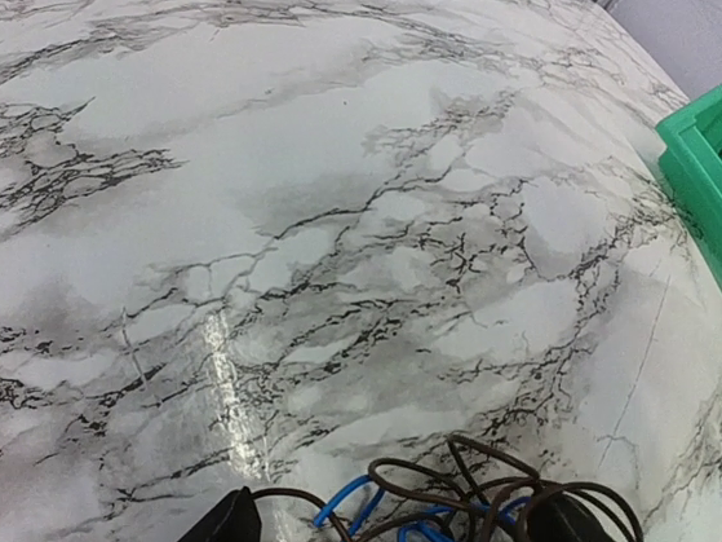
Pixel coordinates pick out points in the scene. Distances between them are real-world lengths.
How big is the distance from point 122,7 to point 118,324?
0.187m

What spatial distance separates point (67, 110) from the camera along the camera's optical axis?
143 mm

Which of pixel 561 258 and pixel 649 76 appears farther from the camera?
pixel 649 76

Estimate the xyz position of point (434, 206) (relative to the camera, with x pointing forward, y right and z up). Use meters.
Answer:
(0.167, 0.028, 0.025)

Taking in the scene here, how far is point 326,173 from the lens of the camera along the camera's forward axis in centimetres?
16.0

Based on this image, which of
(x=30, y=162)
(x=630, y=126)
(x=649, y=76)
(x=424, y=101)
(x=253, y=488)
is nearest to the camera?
(x=253, y=488)

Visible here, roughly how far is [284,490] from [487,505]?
59 mm

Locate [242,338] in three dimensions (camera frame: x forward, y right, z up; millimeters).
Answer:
(121, -34, -19)

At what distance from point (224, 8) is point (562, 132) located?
207mm

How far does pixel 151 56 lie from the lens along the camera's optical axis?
0.559 ft

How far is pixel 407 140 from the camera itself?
18.3 cm

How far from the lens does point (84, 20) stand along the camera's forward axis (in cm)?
17.4

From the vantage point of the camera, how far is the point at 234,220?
0.139 meters

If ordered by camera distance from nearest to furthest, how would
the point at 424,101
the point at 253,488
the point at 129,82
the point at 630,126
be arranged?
the point at 253,488 < the point at 129,82 < the point at 424,101 < the point at 630,126

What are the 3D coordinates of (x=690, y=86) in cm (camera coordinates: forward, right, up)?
(43.7, 44.0, 25.8)

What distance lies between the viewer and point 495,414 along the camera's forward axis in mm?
129

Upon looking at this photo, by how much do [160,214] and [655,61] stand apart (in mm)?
592

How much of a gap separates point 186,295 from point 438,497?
9.3cm

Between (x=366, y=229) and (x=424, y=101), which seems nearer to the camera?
(x=366, y=229)

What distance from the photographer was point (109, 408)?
0.100m

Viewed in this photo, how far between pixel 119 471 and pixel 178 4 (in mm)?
227

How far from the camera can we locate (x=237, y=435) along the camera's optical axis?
10.7 centimetres

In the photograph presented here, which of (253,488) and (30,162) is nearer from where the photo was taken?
(253,488)
